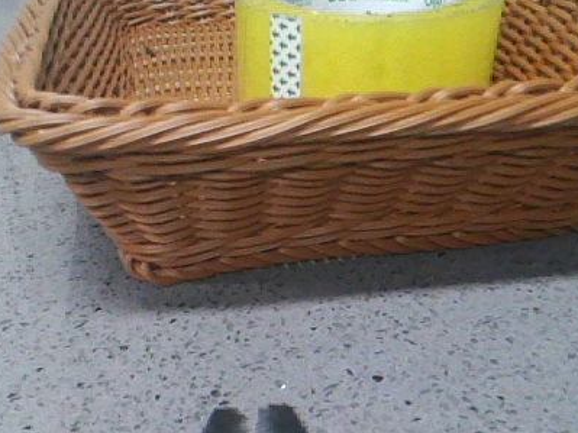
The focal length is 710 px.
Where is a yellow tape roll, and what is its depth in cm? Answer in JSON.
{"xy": [331, 32], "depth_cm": 26.2}
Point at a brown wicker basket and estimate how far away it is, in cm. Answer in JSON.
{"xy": [109, 80], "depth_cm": 33.3}
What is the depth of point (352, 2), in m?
0.332
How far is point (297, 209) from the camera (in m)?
0.215
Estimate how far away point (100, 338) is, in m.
0.216
